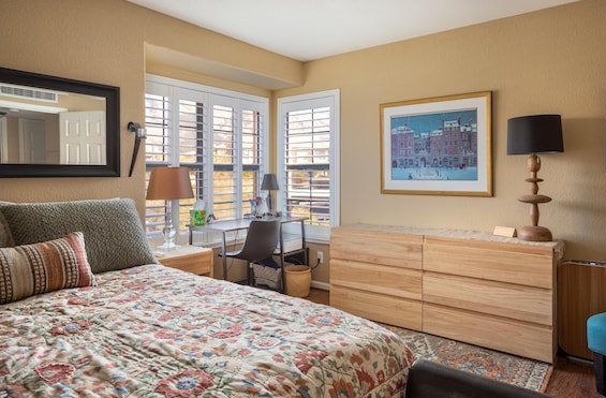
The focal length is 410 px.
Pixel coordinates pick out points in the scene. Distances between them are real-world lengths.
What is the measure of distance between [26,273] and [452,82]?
3409mm

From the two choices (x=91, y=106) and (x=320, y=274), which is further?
(x=320, y=274)

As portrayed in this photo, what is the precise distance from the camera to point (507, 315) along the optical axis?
9.62ft

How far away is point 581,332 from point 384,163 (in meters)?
2.12

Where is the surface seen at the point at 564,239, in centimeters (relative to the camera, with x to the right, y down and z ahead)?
(199, 31, 311)

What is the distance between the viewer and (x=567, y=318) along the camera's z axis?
2.92 meters

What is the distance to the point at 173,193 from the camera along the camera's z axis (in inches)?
128

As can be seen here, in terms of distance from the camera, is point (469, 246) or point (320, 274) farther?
point (320, 274)

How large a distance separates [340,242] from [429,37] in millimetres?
2037

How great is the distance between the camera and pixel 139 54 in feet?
10.5

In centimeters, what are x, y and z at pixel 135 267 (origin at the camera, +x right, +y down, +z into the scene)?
(-102, 42, 254)

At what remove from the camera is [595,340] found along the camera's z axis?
96.2 inches

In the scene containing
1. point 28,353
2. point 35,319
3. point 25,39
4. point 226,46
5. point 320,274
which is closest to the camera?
point 28,353

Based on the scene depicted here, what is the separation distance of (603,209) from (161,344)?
309 cm

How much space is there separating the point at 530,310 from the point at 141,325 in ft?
8.31

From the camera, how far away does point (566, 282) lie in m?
2.94

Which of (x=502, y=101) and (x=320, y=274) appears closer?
(x=502, y=101)

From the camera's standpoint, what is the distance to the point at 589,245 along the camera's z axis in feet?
9.86

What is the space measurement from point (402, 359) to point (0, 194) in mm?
2508

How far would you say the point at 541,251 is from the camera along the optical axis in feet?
9.09

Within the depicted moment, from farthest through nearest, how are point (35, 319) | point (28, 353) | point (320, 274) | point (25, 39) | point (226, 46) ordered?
point (320, 274)
point (226, 46)
point (25, 39)
point (35, 319)
point (28, 353)

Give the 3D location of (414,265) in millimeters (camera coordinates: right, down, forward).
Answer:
(918, 548, 3387)

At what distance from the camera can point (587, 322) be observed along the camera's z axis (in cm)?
271
